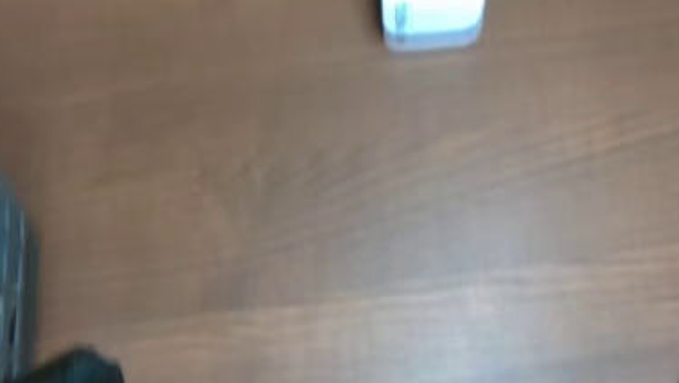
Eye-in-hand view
Next, the distance between the spot at 322,72 and the spot at 678,274. Measure in centimeters.
Answer: 33.8
Less than 100 cm from the camera: is that where the spot at 378,115 is?
Answer: yes
is the spot at 11,288 further away than 20 cm from cam
Answer: yes
Which has the lower depth value, the spot at 658,256 or the spot at 51,78?
Answer: spot at 658,256
How far does the spot at 536,29 lie from the point of view of this shot (centimeters)?
Answer: 53.2
